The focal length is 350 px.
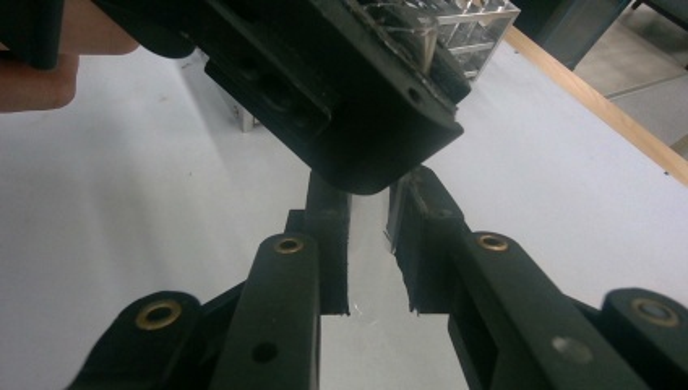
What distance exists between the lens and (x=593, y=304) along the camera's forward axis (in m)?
0.225

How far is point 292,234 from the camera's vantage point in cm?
7.7

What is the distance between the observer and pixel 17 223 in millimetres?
174

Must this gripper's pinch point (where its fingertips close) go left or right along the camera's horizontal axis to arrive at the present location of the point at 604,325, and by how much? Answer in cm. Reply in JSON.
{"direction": "right", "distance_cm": 3.6}

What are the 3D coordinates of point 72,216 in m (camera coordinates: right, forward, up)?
(-0.141, 0.181, -0.012)

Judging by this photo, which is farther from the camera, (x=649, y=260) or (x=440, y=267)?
(x=649, y=260)

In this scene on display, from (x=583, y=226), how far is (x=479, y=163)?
9.0 cm

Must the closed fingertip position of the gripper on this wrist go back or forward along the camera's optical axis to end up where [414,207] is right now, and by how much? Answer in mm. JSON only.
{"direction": "back", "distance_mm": 31}

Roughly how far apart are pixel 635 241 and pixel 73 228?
373mm

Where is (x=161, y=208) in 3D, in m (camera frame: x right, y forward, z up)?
(-0.101, 0.196, -0.008)

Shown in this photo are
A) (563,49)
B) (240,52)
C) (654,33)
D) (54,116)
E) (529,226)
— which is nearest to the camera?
(240,52)

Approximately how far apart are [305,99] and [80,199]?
18.7cm

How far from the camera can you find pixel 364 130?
0.208 feet

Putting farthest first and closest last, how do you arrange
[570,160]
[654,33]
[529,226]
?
1. [654,33]
2. [570,160]
3. [529,226]

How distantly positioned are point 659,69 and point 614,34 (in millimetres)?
397

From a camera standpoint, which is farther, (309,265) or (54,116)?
(54,116)

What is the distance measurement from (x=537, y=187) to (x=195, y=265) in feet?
0.836

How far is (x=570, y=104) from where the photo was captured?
371mm

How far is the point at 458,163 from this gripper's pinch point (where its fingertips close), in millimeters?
184

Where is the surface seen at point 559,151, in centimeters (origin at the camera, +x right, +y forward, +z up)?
(19.3, 31.5, 3.8)

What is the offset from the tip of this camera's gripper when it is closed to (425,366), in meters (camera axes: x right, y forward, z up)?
(0.033, 0.066, -0.081)

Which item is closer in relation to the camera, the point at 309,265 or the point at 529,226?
the point at 309,265

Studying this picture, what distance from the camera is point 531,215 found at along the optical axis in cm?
26.0

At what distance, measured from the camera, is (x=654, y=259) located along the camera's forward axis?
0.861ft

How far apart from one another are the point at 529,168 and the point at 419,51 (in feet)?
0.866

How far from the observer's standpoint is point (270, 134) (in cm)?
24.5

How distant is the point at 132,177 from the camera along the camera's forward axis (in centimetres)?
20.2
